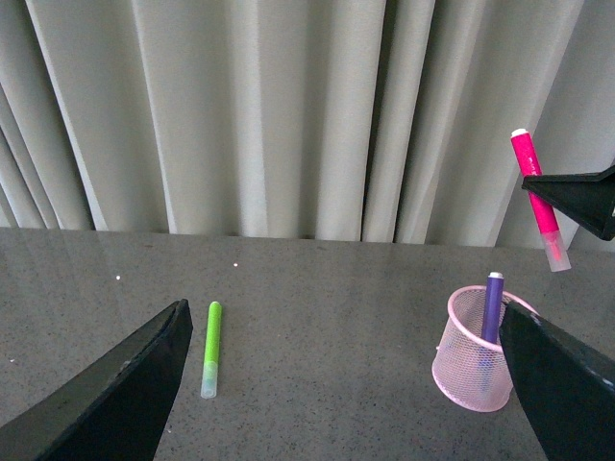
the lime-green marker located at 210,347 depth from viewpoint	17.0 in
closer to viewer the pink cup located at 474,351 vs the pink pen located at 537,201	The pink pen
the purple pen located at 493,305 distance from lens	15.1 in
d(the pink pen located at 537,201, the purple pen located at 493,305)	5.1 in
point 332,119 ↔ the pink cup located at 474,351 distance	14.4 in
